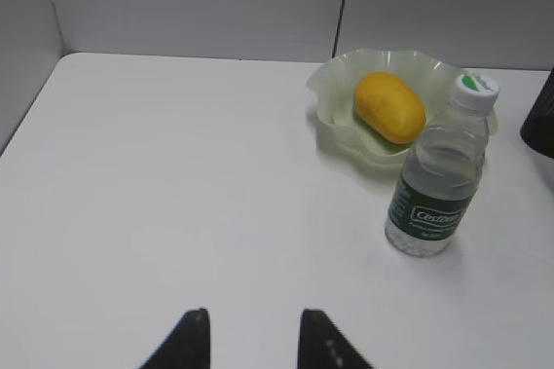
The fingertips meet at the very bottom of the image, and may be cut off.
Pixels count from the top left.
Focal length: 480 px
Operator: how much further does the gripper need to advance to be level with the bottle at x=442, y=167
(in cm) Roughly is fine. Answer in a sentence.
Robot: The bottle at x=442, y=167 lies ahead of the gripper tips, along the gripper axis, by 27 cm.
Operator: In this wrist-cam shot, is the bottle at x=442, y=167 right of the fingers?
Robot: yes
